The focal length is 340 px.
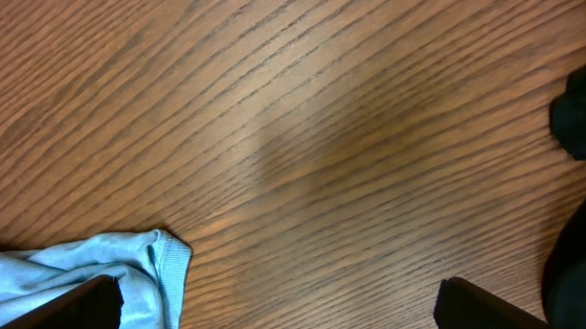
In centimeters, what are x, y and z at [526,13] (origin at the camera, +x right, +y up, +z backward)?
(12.1, 7.8, -18.1)

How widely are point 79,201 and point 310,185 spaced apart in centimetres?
16.0

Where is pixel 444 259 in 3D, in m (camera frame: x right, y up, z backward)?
(0.094, -0.059, -0.213)

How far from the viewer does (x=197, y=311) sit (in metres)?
0.238

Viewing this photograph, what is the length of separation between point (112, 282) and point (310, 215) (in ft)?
0.456

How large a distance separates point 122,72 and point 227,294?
0.161 meters

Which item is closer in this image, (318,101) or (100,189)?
(318,101)

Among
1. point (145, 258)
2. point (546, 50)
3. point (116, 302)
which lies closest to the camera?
point (116, 302)

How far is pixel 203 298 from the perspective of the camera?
0.771ft

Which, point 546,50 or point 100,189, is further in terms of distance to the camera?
point 100,189

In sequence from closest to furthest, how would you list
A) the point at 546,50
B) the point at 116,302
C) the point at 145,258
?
the point at 116,302
the point at 546,50
the point at 145,258

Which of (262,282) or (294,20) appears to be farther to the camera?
(262,282)

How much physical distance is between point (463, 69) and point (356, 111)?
6.1 centimetres

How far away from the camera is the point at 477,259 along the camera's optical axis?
0.694 feet

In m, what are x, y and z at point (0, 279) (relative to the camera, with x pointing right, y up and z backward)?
(-0.195, -0.077, -0.215)

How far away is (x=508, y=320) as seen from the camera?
68 millimetres

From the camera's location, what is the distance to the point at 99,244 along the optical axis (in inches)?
8.69

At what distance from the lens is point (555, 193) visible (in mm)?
199

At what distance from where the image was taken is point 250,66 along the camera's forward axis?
0.647 ft

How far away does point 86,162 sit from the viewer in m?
0.220

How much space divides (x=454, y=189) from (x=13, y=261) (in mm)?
290

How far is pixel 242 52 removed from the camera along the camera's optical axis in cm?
19.6
